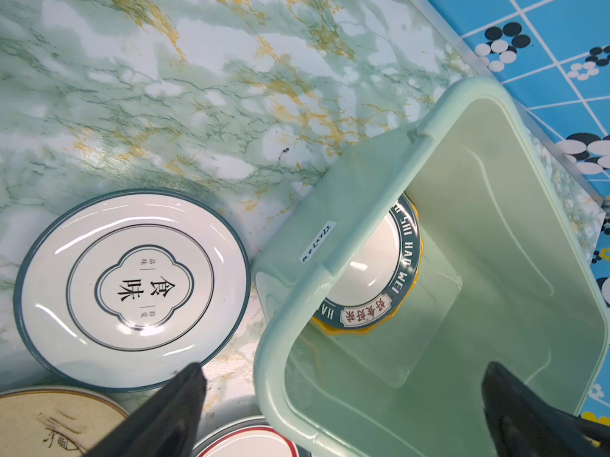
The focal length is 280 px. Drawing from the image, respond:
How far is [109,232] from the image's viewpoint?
0.945ft

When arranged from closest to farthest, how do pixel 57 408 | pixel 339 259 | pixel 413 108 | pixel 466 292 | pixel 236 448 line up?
1. pixel 339 259
2. pixel 57 408
3. pixel 236 448
4. pixel 413 108
5. pixel 466 292

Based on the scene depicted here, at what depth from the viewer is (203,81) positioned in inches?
11.70

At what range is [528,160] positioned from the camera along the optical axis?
206mm

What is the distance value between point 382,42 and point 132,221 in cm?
35.3

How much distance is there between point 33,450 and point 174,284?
16.6 cm

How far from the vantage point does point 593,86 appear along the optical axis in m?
0.391

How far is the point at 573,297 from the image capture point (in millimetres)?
312

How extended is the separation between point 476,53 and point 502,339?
0.426 m

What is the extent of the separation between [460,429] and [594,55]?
523mm

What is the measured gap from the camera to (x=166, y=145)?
29.5cm

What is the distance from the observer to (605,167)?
1.780 feet

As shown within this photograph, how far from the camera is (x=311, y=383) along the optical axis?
0.685 feet

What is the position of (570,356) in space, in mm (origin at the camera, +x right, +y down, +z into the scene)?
(322, 146, 314)

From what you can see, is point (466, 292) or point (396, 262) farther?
point (466, 292)

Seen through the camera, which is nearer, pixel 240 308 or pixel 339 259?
pixel 339 259

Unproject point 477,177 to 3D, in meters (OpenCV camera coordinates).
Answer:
(0.168, -0.046, 0.256)

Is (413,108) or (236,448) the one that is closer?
(236,448)

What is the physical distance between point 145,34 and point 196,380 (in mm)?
299

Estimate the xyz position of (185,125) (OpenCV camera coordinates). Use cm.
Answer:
(-11.7, -9.8, 29.8)

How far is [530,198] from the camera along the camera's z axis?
0.778 feet

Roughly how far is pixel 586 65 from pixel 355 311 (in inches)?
19.00

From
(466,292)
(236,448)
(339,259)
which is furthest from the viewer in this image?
(466,292)
